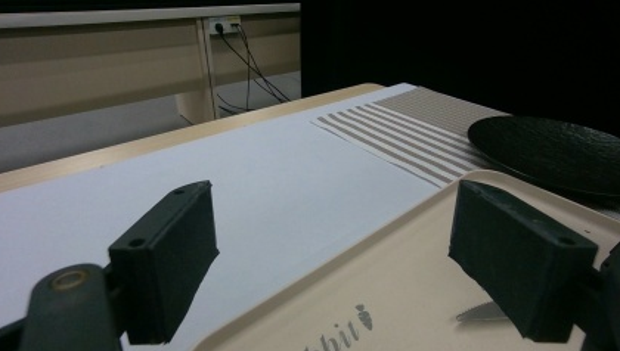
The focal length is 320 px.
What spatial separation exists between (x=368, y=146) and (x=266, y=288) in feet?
0.886

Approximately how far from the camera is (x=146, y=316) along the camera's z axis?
67 mm

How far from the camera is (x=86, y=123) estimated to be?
82.88 inches

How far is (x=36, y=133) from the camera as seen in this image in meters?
1.944

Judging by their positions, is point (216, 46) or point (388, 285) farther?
point (216, 46)

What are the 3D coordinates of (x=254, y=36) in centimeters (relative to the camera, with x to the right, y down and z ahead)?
(-32.6, -82.4, 188.7)

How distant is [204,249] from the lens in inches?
3.47

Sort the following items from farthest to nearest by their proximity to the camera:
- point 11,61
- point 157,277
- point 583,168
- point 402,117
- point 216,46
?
point 216,46 → point 11,61 → point 402,117 → point 583,168 → point 157,277

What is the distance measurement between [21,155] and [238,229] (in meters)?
2.058

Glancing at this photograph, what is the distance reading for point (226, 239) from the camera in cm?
29.2

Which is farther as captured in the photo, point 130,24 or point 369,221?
point 130,24

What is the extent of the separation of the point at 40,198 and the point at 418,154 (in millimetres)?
450

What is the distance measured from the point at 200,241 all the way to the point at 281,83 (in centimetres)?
236.6

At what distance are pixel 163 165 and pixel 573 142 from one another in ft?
1.837

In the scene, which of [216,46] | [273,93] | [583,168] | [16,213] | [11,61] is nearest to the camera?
[16,213]

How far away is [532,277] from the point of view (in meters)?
0.071

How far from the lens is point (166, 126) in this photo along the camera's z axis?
212.7 centimetres

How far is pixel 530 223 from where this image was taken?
0.073 m

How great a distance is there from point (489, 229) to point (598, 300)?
0.026m

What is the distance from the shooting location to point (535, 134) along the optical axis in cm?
47.0

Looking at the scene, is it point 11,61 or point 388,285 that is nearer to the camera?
point 388,285

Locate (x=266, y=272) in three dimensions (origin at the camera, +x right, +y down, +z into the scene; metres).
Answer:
(-0.035, 0.079, 0.261)

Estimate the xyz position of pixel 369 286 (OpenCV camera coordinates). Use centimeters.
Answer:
(4.6, 8.6, 24.6)
